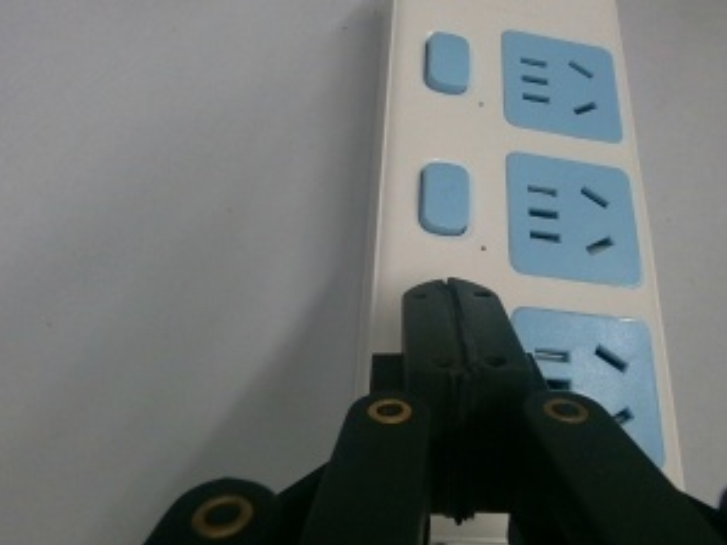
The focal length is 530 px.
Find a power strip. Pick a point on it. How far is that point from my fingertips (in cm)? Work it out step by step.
Where the fingertips would meet: pixel (444, 322), depth ≈ 11.2 cm
Power strip: pixel (509, 205), depth ≈ 12.8 cm
Ahead = object depth - fingertip depth = 12.8 - 11.2 = 1.6 cm
Right of the fingertips ≈ 1.7 cm
Down from the fingertips ≈ -2.7 cm
Distance = sqrt(ahead^2 + right^2 + down^2) = sqrt(1.6^2 + 1.7^2 + (-2.7)^2) = 3.6 cm
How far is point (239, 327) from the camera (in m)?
0.135
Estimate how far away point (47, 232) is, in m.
0.135
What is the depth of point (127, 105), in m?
0.152
